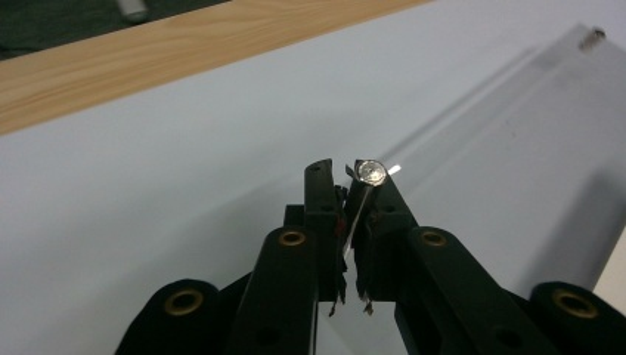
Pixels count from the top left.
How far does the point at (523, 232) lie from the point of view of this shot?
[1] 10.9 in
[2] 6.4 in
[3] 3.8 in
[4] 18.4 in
[2]
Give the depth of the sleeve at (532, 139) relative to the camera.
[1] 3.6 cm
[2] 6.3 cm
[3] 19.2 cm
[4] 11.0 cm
[3]
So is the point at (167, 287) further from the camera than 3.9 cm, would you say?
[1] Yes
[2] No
[1]
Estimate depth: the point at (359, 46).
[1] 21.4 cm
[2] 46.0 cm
[1]
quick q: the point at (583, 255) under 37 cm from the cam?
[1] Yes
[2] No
[1]
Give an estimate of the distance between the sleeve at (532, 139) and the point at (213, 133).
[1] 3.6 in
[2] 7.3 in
[2]
